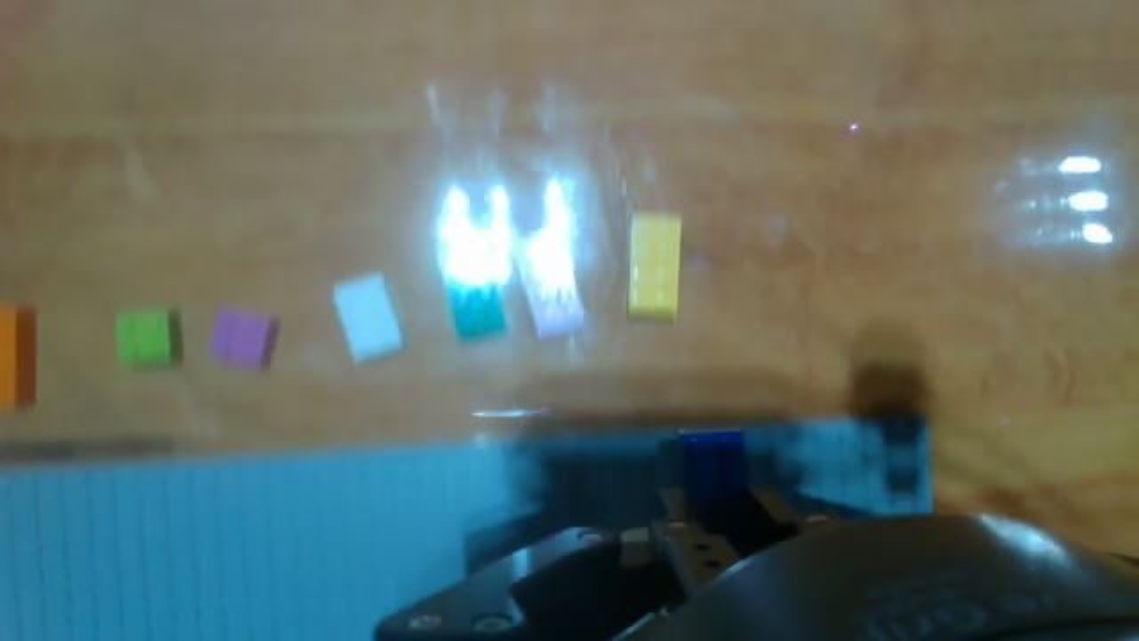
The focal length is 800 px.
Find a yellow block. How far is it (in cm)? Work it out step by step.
Pixel: (657, 267)
Edge pixels: (651, 318), (657, 212)
Span in the image = sqrt((657 - 651)^2 + (318 - 212)^2) = 106 px
Actual span: about 3.5 cm
Depth = focal length * actual span / span in the image = 800 * 3.5 / 106 = 26.4 cm
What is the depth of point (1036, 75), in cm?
27.9
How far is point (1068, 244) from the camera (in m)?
0.279
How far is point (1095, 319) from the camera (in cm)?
27.9
